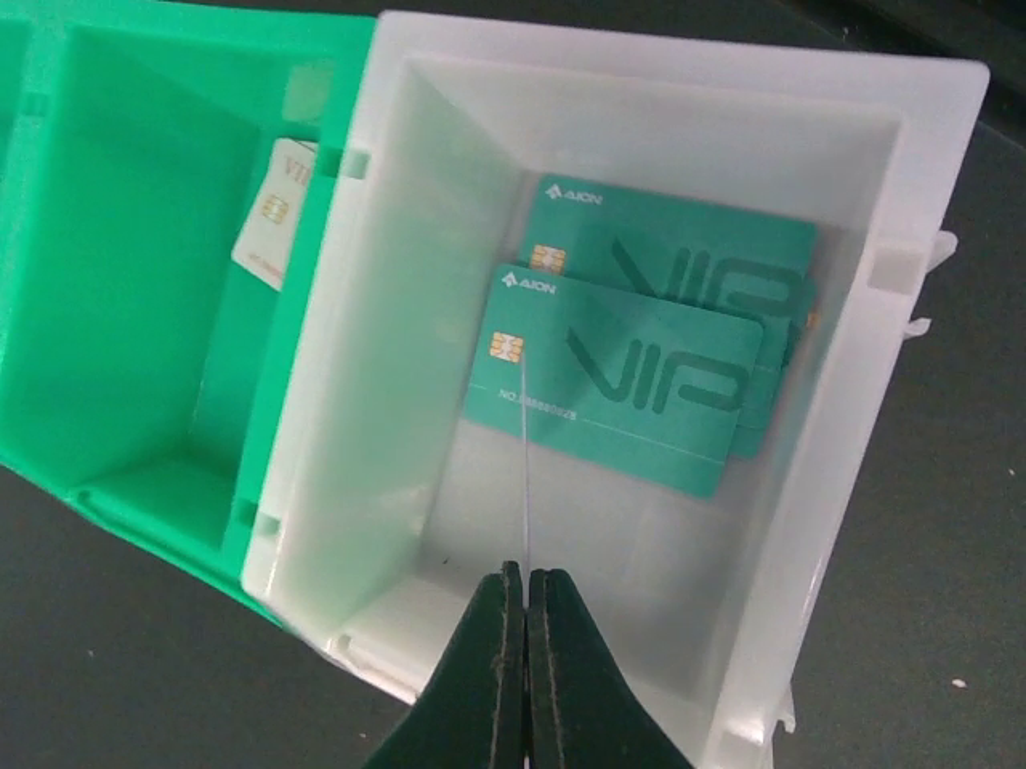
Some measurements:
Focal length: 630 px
Prompt: What's the biggest dimension of the teal-green credit card at (635, 380)? Round it.
Response: 9 centimeters.

Prompt: Confirm or deny: the teal-green credit card at (635, 380) is wider than 10 centimeters.
Response: Nope.

Prompt: Please estimate how far the white card at (262, 249) lies from the teal-green credit card at (635, 380). Round it.
Response: 16 centimeters.

Prompt: Of the teal-green credit card at (635, 380) and the white card at (262, 249), which is a longer way from the camera?
Response: The white card.

